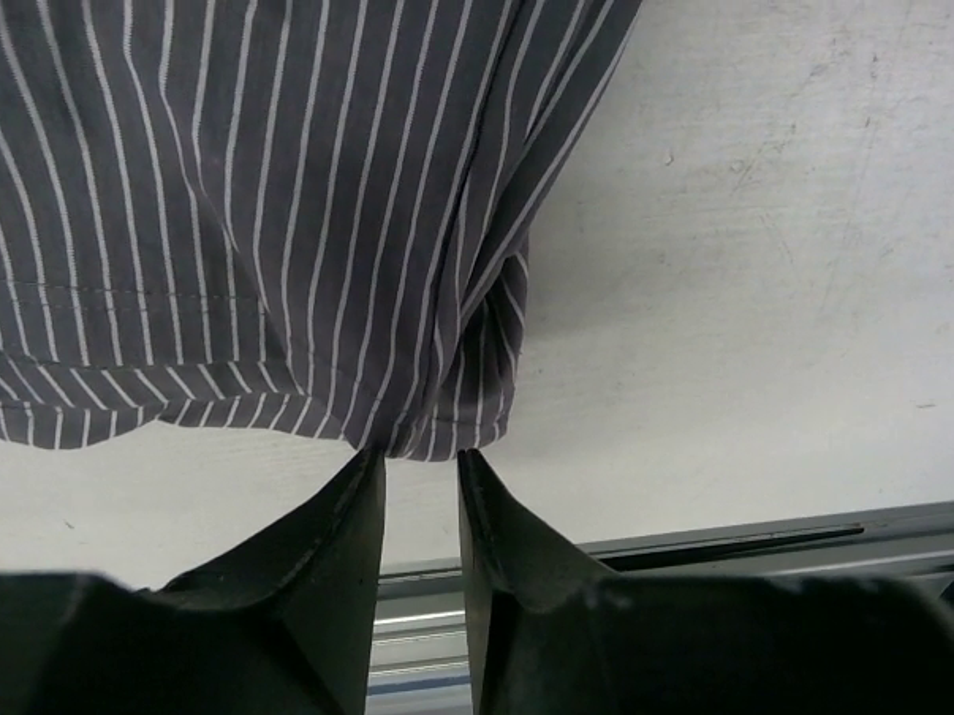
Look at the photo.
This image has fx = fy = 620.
Test item: indicate whether the striped cloth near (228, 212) is located left or right of the gripper. Use a full sentence.
To bring the tool in line with the striped cloth, nudge it left.
How far does the camera sit from the striped cloth? Use a full sentence.
Looking through the camera, the striped cloth is about 121 millimeters away.
